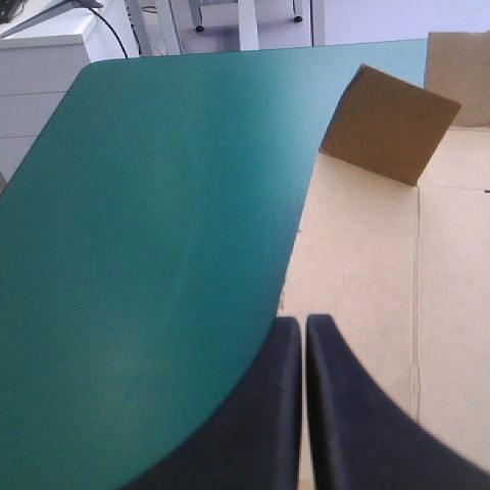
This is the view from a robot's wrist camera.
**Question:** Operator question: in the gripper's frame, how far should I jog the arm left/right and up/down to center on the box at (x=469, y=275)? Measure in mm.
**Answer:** 131 mm right / 105 mm down

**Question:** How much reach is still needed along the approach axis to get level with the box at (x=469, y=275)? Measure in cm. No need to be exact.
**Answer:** approximately 24 cm

